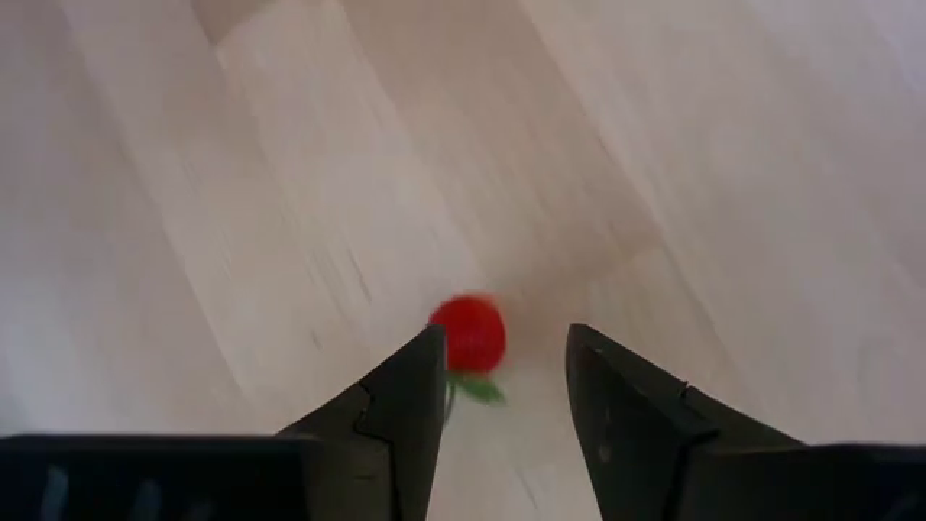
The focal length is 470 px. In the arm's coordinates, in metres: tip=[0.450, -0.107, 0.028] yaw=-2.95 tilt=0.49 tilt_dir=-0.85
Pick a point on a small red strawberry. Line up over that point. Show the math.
Small red strawberry: pixel (470, 332)
Where the gripper would land: (526, 337)
Gap right in the image: about -0.014 m
Gap up in the image: about 0.002 m
Image right, in the arm's axes = (cos(yaw), sin(yaw)) = (cos(-2.95), sin(-2.95)) = (-0.982, -0.190)
Image up, in the arm's axes = (-sin(yaw), cos(yaw)) = (0.190, -0.982)
Move = gap right * image right + gap up * image up = -0.014 * (-0.982, -0.190) + 0.002 * (0.190, -0.982) = (0.014, 0.001) m
Goal = tip + move = (0.450, -0.107) + (0.014, 0.001) = (0.464, -0.106) m
Distance to move = sqrt(0.014^2 + 0.001^2) = 0.014 m
Already lined up (within 0.02 m)? 0.014 < 0.02, so yes
